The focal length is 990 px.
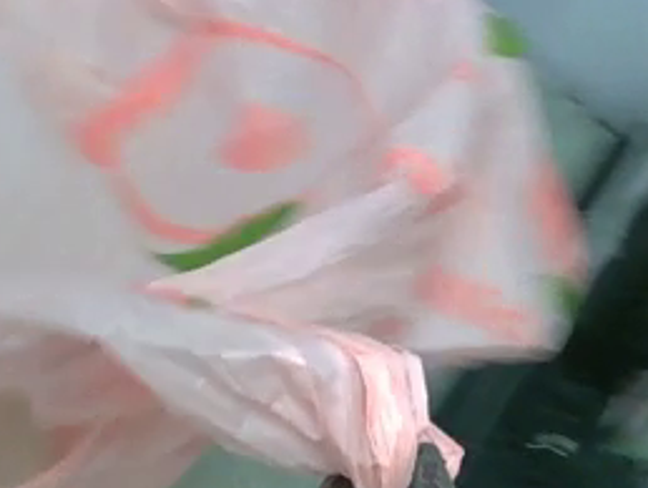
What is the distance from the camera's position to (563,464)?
1.976 feet

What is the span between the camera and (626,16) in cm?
81.4

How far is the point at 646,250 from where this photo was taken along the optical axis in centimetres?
56.6

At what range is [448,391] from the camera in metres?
0.612

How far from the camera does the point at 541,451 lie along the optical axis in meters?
0.602

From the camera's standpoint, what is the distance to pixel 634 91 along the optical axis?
2.784ft
